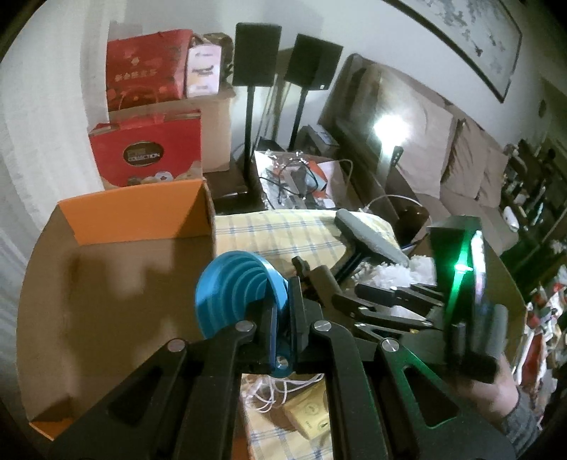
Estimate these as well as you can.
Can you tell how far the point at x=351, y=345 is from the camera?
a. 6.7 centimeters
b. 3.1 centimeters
a
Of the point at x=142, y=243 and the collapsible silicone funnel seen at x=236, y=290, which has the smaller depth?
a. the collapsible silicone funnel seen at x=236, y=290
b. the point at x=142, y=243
a
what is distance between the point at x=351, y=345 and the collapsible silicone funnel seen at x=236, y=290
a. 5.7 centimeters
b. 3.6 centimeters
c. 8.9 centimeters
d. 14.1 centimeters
c
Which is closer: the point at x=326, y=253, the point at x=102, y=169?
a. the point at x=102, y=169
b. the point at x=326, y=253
b
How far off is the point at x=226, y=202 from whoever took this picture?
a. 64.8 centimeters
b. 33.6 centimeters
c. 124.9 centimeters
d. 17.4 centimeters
a
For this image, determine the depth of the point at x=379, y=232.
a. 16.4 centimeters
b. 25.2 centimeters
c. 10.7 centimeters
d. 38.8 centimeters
d
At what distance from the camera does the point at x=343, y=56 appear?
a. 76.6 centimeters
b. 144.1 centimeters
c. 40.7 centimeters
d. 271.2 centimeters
a
